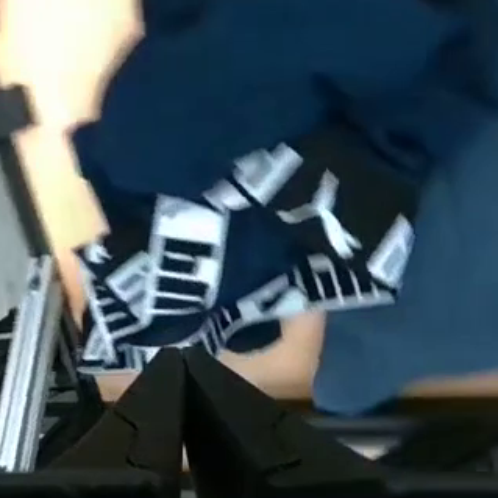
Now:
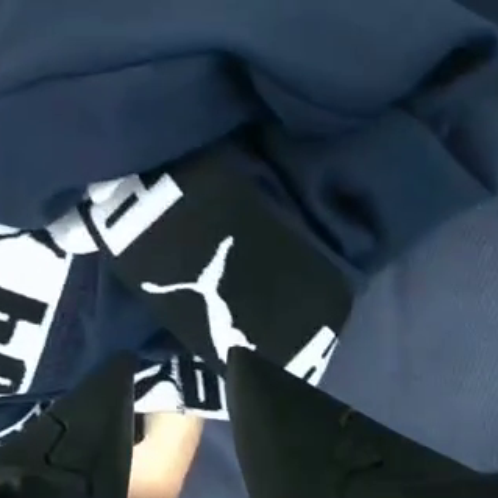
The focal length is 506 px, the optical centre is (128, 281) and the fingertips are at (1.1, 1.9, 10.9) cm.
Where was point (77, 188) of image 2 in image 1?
[219, 162]
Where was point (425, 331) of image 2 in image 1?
[478, 208]
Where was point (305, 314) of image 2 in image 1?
[385, 214]
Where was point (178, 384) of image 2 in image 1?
[303, 290]
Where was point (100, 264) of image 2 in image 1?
[252, 212]
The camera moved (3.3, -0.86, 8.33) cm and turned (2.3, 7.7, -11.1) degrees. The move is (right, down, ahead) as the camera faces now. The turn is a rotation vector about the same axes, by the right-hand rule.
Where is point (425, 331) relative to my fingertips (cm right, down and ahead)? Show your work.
Match in image 1: (478, 208)
Lens distortion: too large to triangulate
Depth ≈ 13.3 cm
Right of the camera = (x − centre x) × depth / focal length = (425 − 128) × 13.3 / 506 = 7.8 cm
Down from the camera = (y − centre y) × depth / focal length = (331 − 281) × 13.3 / 506 = 1.3 cm
Offset = (right, down, depth) − fingertips = (7.8, 1.3, 13.3) − (1.1, 1.9, 10.9) = (6.7, -0.6, 2.4) cm
Is that point where the fingertips would close? no
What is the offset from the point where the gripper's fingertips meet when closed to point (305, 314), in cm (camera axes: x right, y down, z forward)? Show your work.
Match in image 1: (385, 214)
Lens distortion: small
Without the rotation = (385, 214) rotated by (-2.3, -7.7, 11.1) degrees = (310, 279)
Parallax in y = 279 − 314 = -35 px
Pixels from centre = 279 − 281 = -2 px
Depth = (focal length × move down − pixels from centre × move ahead) / parallax = (506 × (-0.86) − (-2) × 8.33) / (-35) = (-435.16 − (-16.66)) / (-35) = -418.5 / (-35) = 12.0 cm
Right of the camera = (x − centre x) × depth / focal length = (305 − 128) × 12.0 / 506 = 4.2 cm
Down from the camera = (y − centre y) × depth / focal length = (314 − 281) × 12.0 / 506 = 0.8 cm
Offset = (right, down, depth) − fingertips = (4.2, 0.8, 12.0) − (1.1, 1.9, 10.9) = (3.1, -1.1, 1.1) cm
Is that point where the fingertips would close? maybe
